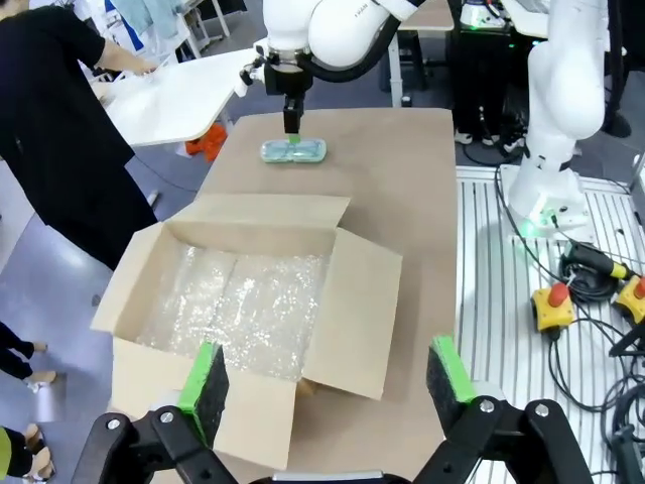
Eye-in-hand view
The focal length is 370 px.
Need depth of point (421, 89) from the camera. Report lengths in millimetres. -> Close to 2440mm.
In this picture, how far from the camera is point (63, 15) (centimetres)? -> Depth: 63.2cm.
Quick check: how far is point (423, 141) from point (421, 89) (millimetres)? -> Around 1930mm.
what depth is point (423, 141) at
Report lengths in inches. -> Point (423, 141) sits about 31.9in away.
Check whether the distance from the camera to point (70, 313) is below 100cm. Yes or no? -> No
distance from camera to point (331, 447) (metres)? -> I'd estimate 0.489m.
